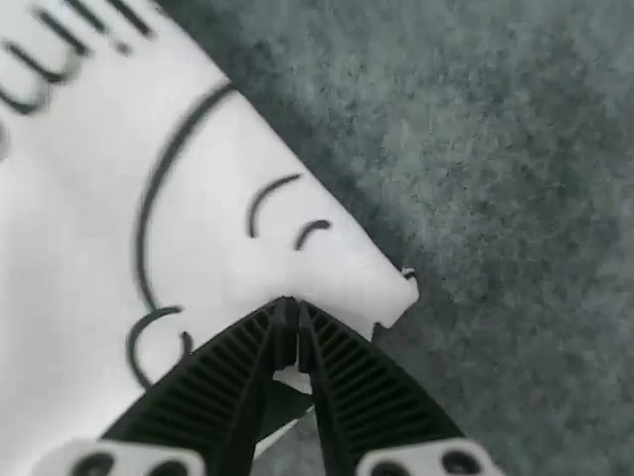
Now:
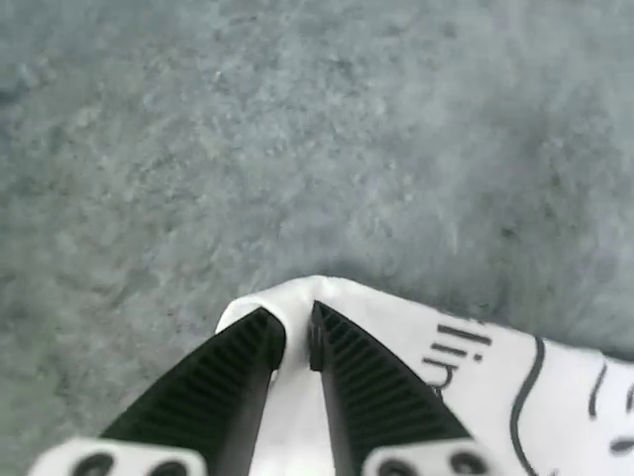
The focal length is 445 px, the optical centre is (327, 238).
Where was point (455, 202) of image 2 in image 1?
[415, 180]
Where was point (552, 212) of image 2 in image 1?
[532, 175]
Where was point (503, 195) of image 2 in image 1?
[471, 164]
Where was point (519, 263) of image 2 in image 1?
[502, 238]
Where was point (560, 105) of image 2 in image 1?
[523, 50]
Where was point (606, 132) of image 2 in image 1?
[584, 72]
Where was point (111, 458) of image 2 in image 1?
on the gripper
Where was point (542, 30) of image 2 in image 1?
out of view
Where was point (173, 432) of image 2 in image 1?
on the gripper
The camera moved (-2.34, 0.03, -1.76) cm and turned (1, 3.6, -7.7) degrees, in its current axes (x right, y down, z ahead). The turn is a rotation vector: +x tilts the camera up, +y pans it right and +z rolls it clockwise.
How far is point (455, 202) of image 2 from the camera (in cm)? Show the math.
In image 1: (415, 180)
Lens distortion: small
With the camera's turn undone = (415, 180) rotated by (-1, -3.6, 7.7) degrees = (393, 199)
Parallax in x = 393 - 455 = -62 px
Pixels from centre = 393 - 327 = 66 px
Depth = (focal length * move right - pixels from centre * move ahead) / parallax = (445 * (-2.34) - 66 * (-1.76)) / (-62) = (-1041.3 - (-116.16)) / (-62) = -925.14 / (-62) = 14.9 cm
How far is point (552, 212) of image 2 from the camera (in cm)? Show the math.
In image 1: (532, 175)
Lens distortion: small
With the camera's turn undone = (532, 175) rotated by (-1, -3.6, 7.7) degrees = (505, 210)
Parallax in x = 505 - 552 = -47 px
Pixels from centre = 505 - 327 = 178 px
Depth = (focal length * move right - pixels from centre * move ahead) / parallax = (445 * (-2.34) - 178 * (-1.76)) / (-47) = (-1041.3 - (-313.28)) / (-47) = -728.02 / (-47) = 15.5 cm
